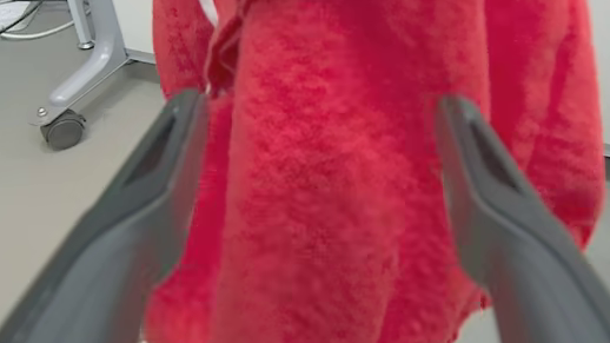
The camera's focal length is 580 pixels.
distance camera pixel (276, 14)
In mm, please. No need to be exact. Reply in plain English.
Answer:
The depth of pixel (276, 14) is 104 mm.
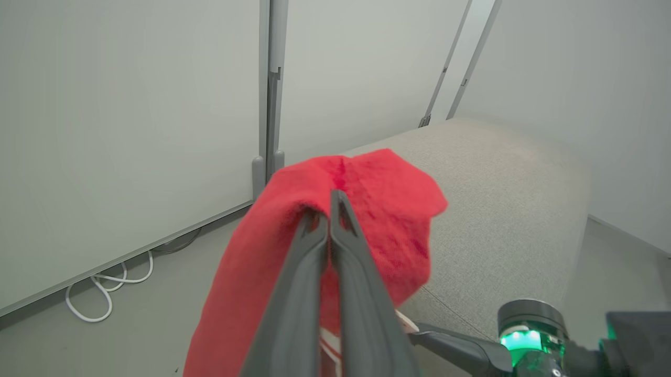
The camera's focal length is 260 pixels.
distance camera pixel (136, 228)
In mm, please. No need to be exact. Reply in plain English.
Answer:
The depth of pixel (136, 228) is 606 mm.
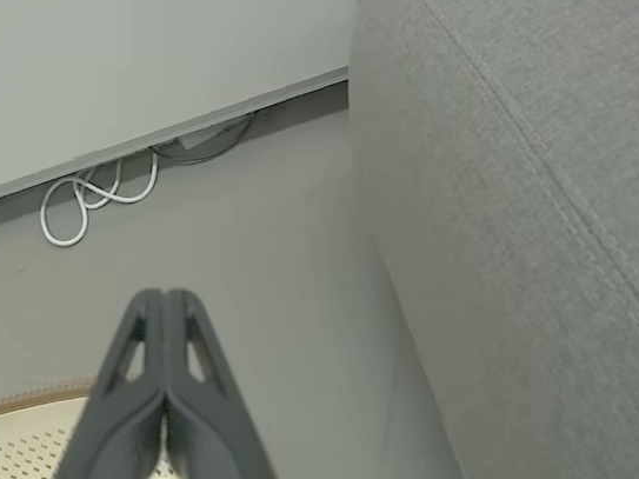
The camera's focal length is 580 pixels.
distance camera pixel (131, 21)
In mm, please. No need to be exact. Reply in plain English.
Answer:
The depth of pixel (131, 21) is 666 mm.
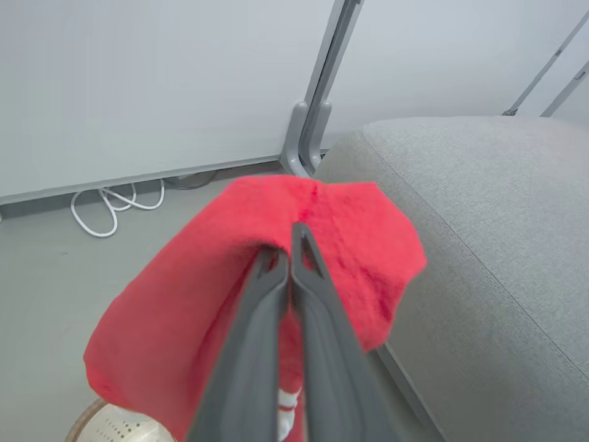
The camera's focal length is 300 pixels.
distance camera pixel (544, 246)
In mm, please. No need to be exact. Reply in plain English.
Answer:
The depth of pixel (544, 246) is 369 mm.
